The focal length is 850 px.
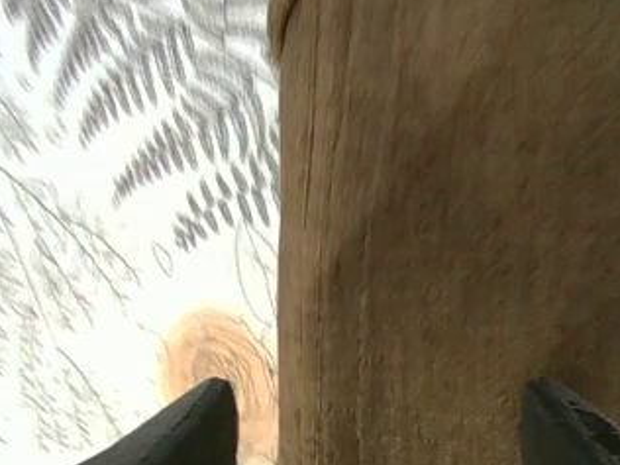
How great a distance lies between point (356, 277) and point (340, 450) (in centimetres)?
3.3

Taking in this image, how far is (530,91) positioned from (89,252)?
0.138 m

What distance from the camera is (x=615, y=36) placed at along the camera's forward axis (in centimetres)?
13.3

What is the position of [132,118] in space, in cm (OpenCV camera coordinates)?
(-4.4, -2.8, 21.9)

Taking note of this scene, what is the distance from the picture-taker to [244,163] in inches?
7.99

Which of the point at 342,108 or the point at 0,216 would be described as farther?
the point at 0,216

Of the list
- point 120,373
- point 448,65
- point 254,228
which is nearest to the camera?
point 448,65

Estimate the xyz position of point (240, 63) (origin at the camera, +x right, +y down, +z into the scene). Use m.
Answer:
(-0.015, -0.038, 0.199)

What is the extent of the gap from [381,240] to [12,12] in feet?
0.454

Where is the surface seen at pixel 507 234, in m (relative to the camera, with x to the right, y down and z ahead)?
(0.033, 0.000, 0.141)

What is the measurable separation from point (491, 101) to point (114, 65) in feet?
0.371

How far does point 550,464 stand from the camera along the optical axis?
120mm

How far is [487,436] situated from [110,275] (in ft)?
0.394

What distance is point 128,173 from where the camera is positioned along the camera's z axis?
22.2cm

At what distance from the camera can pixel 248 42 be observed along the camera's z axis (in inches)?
7.77

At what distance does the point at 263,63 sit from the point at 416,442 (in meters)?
0.093

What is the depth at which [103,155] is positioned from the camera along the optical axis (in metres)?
0.225

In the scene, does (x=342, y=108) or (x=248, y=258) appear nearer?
(x=342, y=108)

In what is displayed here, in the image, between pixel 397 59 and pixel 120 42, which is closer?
pixel 397 59

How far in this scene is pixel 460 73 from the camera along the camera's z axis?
5.57 inches

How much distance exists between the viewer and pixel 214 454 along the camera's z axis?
13.1 cm

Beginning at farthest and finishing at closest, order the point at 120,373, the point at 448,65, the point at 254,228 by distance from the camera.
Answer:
the point at 120,373 → the point at 254,228 → the point at 448,65

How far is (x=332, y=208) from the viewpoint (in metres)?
0.151
